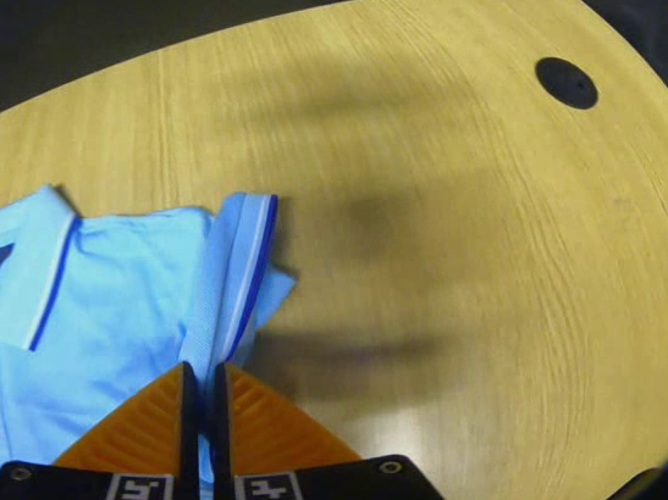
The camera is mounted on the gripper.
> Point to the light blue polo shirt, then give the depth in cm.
(x=25, y=337), 18.4 centimetres
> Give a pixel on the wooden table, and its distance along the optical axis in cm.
(x=487, y=264), 20.5 centimetres
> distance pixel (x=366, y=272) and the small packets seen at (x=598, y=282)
small packets not found
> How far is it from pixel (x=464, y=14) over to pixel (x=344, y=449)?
~34.6 centimetres
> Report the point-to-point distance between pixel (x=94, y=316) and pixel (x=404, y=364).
~17.1 centimetres
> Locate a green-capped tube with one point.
green-capped tube not visible
